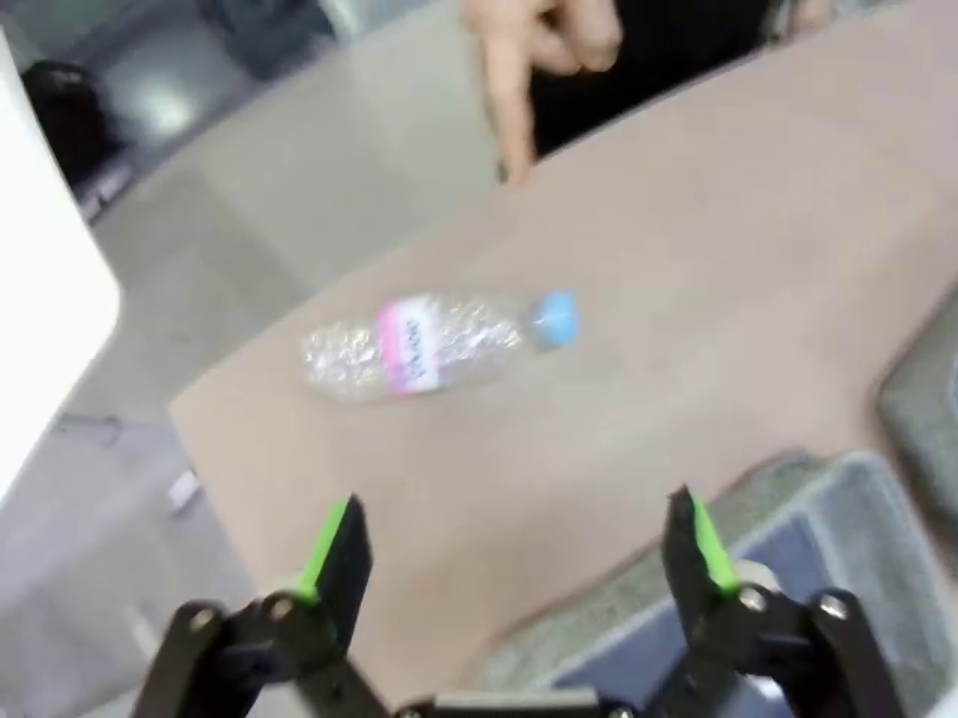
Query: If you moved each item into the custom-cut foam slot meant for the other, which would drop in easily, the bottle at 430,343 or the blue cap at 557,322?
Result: the blue cap
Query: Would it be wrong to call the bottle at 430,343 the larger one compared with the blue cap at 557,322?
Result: no
